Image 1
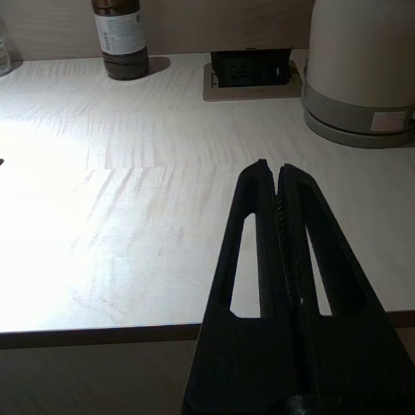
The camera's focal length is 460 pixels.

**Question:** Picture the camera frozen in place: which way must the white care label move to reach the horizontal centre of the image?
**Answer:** right

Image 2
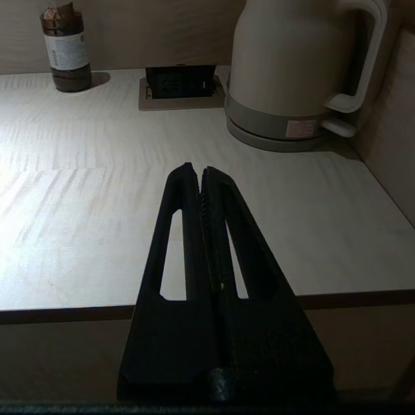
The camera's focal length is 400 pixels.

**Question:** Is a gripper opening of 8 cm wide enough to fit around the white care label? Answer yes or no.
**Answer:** Yes.

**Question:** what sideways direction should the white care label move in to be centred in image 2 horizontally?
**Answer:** right

